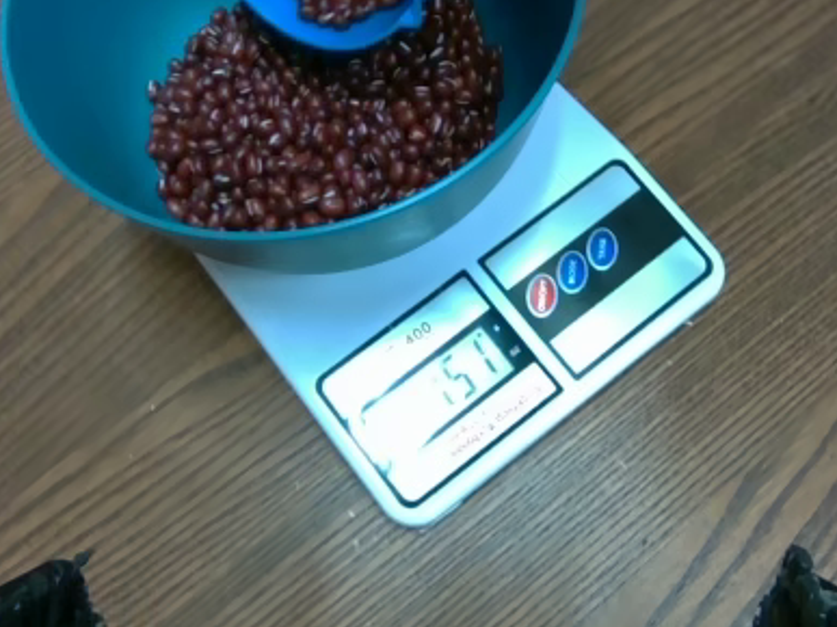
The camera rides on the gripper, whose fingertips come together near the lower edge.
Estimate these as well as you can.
**Quick one: fingertip distance to the blue scoop at pixel column 394, row 18? In cm, please. No need to be exact. Spell it out.**
Twenty centimetres

**How much more must the gripper move forward for its fingers to be level with the scale at pixel column 442, row 349? In cm, please. No need to be exact. Spell it out.**
Fifteen centimetres

**To center the bowl at pixel column 100, row 20 on the gripper's axis, what sideways and vertical motion is required? In cm, please. No need to be exact. Spell it out.**
Left: eleven centimetres, then up: seven centimetres

